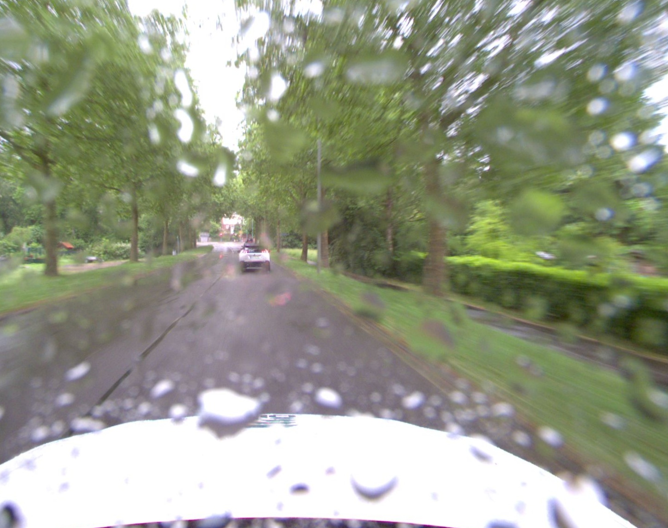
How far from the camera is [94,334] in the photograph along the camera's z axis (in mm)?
6945

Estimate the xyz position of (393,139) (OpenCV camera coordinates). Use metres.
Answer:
(2.08, -4.73, 17.79)

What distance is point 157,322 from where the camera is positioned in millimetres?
8152

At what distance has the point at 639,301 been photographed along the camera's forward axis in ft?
45.6

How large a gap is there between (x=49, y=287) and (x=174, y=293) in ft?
12.3

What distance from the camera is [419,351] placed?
6490 mm

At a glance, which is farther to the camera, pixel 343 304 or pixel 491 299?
pixel 491 299

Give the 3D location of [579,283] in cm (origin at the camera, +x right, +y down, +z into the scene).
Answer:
(771, 59, 1643)

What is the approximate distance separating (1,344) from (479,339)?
23.0 ft

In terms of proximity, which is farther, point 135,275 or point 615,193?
point 615,193

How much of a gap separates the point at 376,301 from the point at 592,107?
6.14 m

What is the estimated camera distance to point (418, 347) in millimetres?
6647

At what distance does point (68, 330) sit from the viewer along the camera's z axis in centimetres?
721

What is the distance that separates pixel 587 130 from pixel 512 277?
21.8 feet

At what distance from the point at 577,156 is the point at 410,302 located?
30.0 ft

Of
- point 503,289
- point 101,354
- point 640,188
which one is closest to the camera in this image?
point 101,354

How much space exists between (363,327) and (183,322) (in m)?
3.37

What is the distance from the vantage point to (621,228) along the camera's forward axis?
35.7m

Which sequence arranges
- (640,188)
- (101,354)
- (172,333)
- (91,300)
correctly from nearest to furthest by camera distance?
(101,354) → (172,333) → (91,300) → (640,188)

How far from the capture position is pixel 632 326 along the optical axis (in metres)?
14.6

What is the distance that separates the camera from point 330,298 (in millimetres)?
12481

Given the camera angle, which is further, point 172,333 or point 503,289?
point 503,289

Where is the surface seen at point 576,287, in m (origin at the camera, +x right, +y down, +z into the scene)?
(7.61, 0.70, 16.47)
